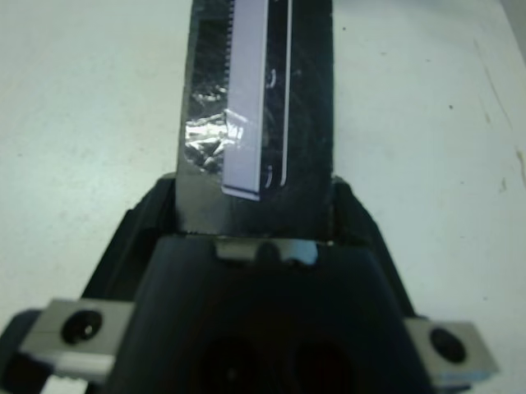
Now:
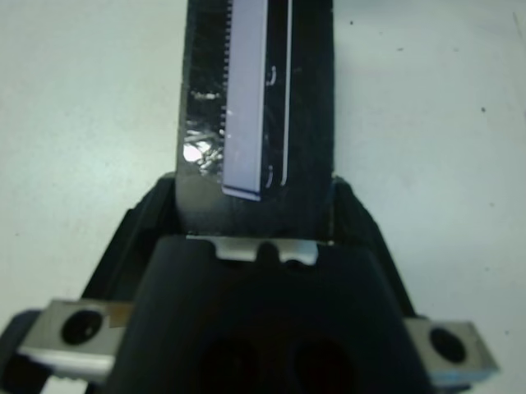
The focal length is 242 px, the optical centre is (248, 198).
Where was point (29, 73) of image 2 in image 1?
[76, 14]
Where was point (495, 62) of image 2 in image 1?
[459, 71]
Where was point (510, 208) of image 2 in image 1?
[475, 181]
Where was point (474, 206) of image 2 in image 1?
[443, 174]
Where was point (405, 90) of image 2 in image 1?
[385, 78]
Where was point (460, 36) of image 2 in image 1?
[430, 48]
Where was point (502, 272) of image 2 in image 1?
[471, 232]
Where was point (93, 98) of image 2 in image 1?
[128, 41]
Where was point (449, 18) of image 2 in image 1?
[421, 34]
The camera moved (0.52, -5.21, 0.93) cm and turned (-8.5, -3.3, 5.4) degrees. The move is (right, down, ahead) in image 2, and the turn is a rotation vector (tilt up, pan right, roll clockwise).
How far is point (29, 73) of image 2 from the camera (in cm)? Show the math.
In image 1: (76, 14)
Lens distortion: too large to triangulate
Estimated depth ≈ 11.0 cm
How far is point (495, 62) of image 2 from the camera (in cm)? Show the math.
In image 1: (459, 71)
Lens distortion: too large to triangulate
Estimated depth ≈ 14.3 cm
